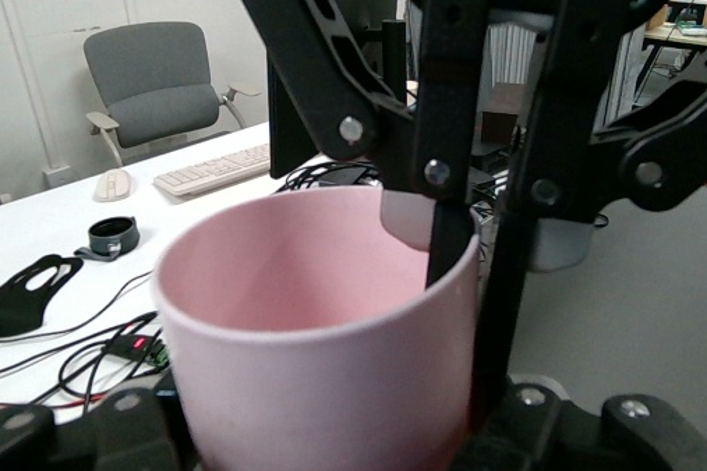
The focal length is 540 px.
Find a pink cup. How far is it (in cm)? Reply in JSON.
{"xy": [322, 369], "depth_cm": 8.8}
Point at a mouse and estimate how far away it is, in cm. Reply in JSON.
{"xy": [115, 183], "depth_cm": 106.7}
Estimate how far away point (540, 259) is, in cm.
11.8
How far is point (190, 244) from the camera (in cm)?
12.3
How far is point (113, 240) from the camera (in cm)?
85.1
